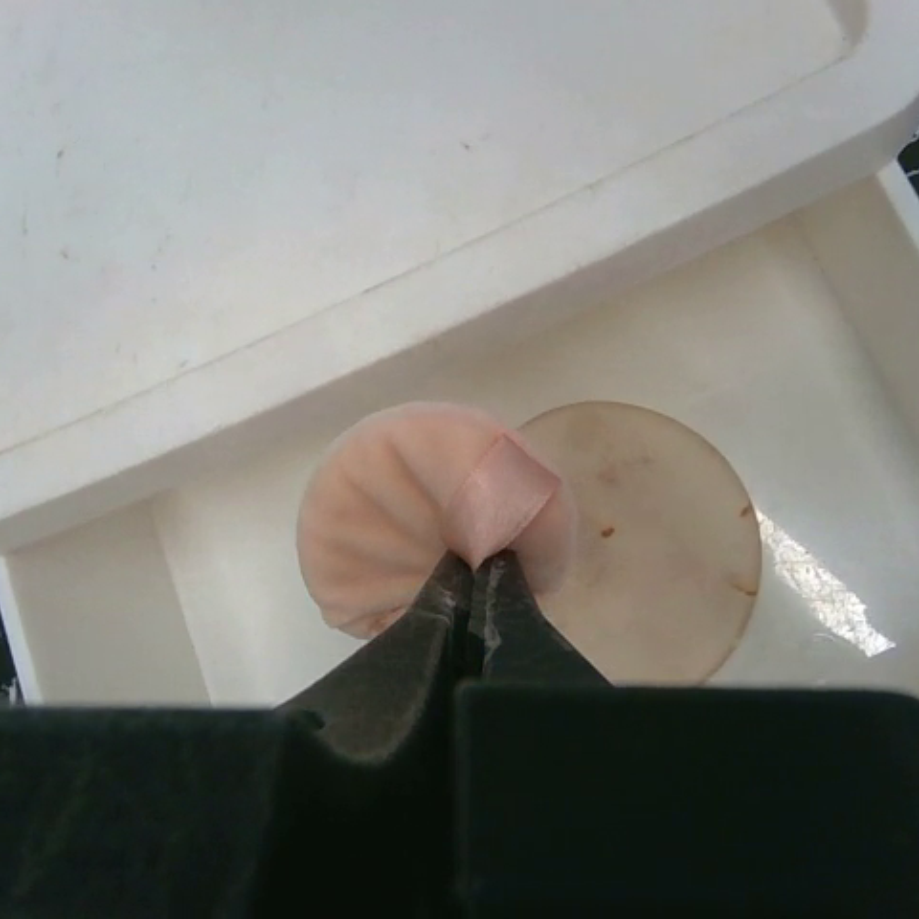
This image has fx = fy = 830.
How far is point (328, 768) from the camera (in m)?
0.042
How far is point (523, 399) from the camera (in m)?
0.252
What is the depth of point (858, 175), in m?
0.172
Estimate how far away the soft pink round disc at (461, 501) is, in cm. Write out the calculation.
True size ≈ 4.7 cm
Edge pixels: (297, 543), (559, 477)
Size in the image = √((559 − 297)² + (543 − 477)²) = 270 px
Depth = focal length × true size ÷ size in the image = 830 × 4.7 ÷ 270 = 14.4 cm
